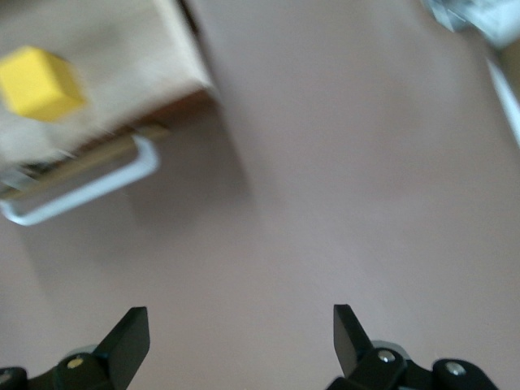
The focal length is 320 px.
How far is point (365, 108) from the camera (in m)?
0.440
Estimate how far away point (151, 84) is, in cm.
28.6
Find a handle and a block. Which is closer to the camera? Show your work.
Handle: pixel (89, 190), depth ≈ 31.8 cm
Block: pixel (38, 81), depth ≈ 27.2 cm
Compare the depths: 27.2 < 31.8
Closer: block
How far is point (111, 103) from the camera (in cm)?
29.6
